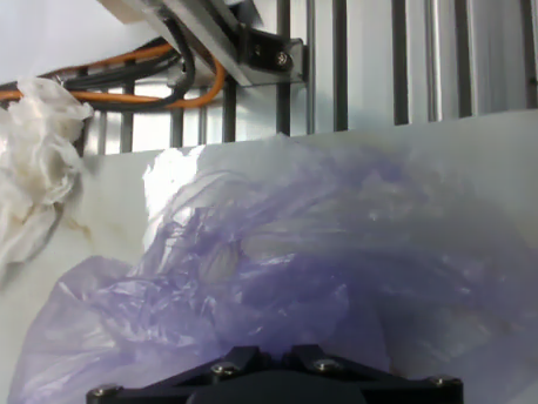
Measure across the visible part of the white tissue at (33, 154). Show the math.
Real size ≈ 12.7 cm
Edge pixels: (31, 79), (36, 252)
Apparent size = sqrt((36 - 31)^2 + (252 - 79)^2) = 173 px
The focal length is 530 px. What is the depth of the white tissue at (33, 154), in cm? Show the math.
Depth = focal length * real size / apparent size = 530 * 12.7 / 173 = 38.9 cm
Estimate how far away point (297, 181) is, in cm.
34.4
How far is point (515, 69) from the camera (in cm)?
33.2
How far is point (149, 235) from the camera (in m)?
0.36
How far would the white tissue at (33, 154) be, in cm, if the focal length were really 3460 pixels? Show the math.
Depth = focal length * real size / apparent size = 3460 * 12.7 / 173 = 254.0 cm
